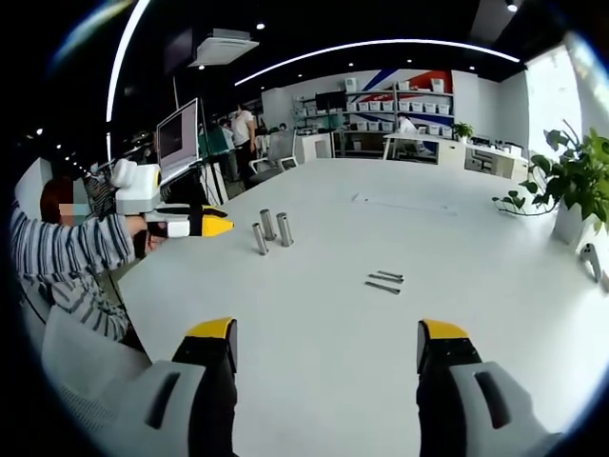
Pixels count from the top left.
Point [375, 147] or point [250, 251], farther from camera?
point [375, 147]
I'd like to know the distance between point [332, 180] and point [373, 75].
5544 mm
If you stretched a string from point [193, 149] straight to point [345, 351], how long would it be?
750 mm
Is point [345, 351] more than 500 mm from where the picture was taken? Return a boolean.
false
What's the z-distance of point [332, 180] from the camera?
739 mm
